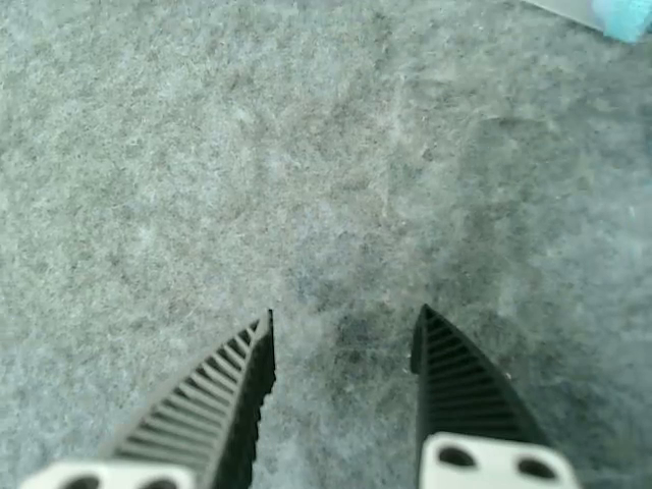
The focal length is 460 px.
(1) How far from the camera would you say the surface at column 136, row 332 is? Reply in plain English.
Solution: I'd estimate 16.8 cm.
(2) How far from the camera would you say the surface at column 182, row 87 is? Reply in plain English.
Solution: I'd estimate 19.1 cm.
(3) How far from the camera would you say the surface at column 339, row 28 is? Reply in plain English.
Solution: I'd estimate 17.0 cm.
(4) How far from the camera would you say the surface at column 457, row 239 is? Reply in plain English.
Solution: I'd estimate 14.3 cm.
